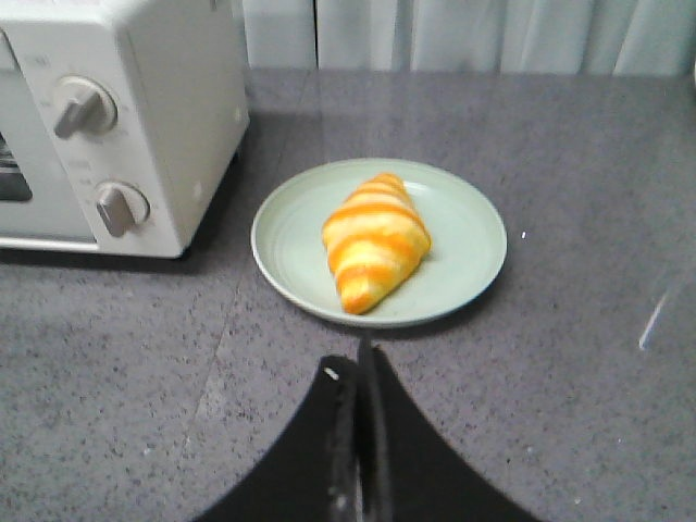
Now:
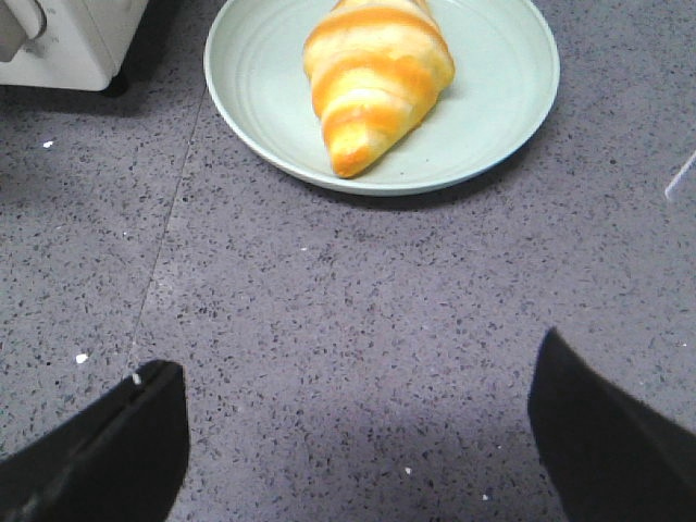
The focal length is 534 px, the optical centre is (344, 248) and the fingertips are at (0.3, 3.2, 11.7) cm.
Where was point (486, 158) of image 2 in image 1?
[458, 301]
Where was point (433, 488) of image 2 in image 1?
out of view
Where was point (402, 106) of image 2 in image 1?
[393, 265]
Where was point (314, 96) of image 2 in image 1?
[330, 259]
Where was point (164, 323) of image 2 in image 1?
[212, 424]
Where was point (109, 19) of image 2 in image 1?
[188, 209]
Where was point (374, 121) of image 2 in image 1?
[373, 276]
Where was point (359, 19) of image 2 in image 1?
[361, 209]
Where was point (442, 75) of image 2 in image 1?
[421, 245]
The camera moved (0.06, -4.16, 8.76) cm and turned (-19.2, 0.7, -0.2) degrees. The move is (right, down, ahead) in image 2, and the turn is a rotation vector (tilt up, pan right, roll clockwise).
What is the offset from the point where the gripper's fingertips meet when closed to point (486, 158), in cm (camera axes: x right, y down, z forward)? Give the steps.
Match in image 1: (458, 301)
Lens distortion: small
Without the rotation = (458, 301) rotated by (19.2, -0.7, 0.2) degrees = (454, 120)
Parallax in y = 120 - 158 = -38 px
Pixels from centre = 120 - 248 = -128 px
Depth = (focal length * move down - pixels from centre * move ahead) / parallax = (534 * (-4.16) - (-128) * 8.76) / (-38) = (-2221.44 - (-1121.28)) / (-38) = -1100.16 / (-38) = 29.0 cm
Right of the camera = (x - centre x) * depth / focal length = (486 - 344) * 29.0 / 534 = 7.7 cm
Down from the camera = (y - centre y) * depth / focal length = (158 - 248) * 29.0 / 534 = -4.9 cm
Offset = (right, down, depth) - fingertips = (7.7, -4.9, 29.0) - (0.3, 3.2, 11.7) = (7.4, -8.1, 17.3) cm
Between the fingers? no
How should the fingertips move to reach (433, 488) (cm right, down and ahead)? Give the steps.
Match in image 1: out of view, so can't triangulate
Depth ≈ 21.5 cm
Right of the camera = (x - centre x) * depth / focal length = (433 - 344) * 21.5 / 534 = 3.6 cm
Down from the camera = (y - centre y) * depth / focal length = (488 - 248) * 21.5 / 534 = 9.7 cm
Offset = (right, down, depth) - fingertips = (3.6, 9.7, 21.5) - (0.3, 3.2, 11.7) = (3.3, 6.5, 9.8) cm
Between the fingers? no
